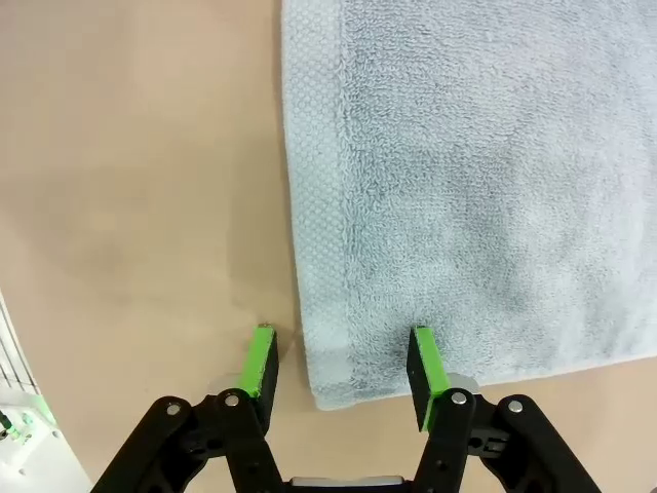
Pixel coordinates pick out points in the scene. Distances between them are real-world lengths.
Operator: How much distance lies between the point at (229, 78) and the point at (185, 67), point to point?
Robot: 0.7 in
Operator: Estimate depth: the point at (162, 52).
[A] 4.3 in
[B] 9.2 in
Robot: [A] 4.3 in
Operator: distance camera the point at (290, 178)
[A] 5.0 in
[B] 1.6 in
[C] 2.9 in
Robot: [A] 5.0 in
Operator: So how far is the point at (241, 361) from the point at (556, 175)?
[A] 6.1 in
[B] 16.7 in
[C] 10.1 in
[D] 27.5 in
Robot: [A] 6.1 in
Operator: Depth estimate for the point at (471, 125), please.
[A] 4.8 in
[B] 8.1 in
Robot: [A] 4.8 in
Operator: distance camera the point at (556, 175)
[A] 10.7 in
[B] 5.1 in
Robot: [B] 5.1 in
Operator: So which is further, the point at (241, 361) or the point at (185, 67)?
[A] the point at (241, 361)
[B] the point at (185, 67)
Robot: [A] the point at (241, 361)
